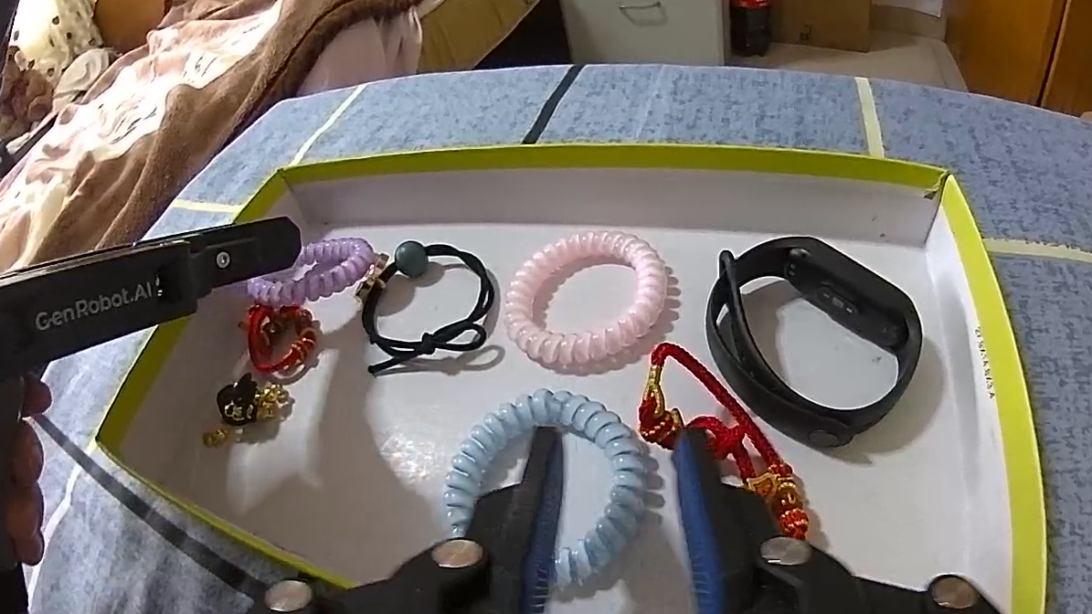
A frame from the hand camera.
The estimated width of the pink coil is 53 mm.
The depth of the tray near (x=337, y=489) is 149 mm.
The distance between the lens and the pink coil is 165 mm.
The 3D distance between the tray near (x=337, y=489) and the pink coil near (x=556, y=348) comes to 81 mm.
